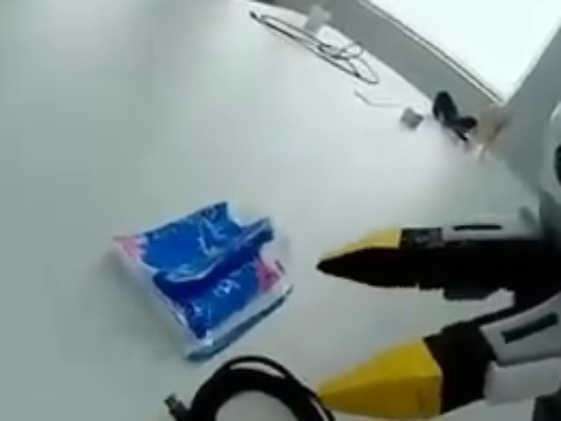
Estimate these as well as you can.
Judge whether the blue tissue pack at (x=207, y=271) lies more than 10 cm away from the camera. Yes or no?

yes

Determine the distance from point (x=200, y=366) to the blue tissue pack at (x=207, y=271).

6.8 cm

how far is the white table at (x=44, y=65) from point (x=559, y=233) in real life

54.2 cm

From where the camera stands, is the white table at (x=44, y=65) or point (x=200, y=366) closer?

point (x=200, y=366)

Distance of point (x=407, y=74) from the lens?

215.4 cm

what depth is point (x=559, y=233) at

18.5 cm

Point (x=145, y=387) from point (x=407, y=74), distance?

218.6 cm

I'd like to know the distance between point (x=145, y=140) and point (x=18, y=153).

14.3 cm

